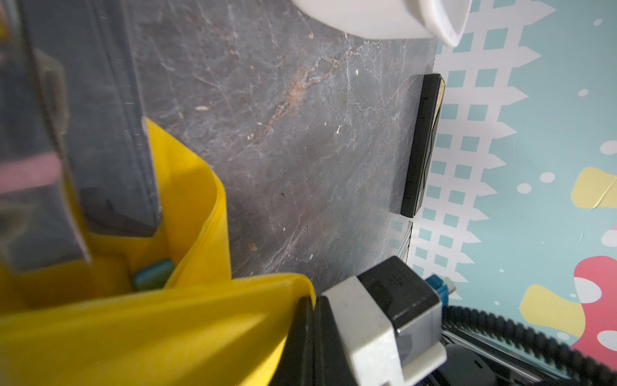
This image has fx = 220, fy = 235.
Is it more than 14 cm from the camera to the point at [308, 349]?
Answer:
No
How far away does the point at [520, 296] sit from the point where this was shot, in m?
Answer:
Around 0.502 m
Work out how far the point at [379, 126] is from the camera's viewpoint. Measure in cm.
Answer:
Around 23.8 cm
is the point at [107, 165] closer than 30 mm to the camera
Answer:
No
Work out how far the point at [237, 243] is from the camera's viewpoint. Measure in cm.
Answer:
Around 10.7 cm
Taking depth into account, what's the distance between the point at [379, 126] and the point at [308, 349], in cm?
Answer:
Around 21.6 cm
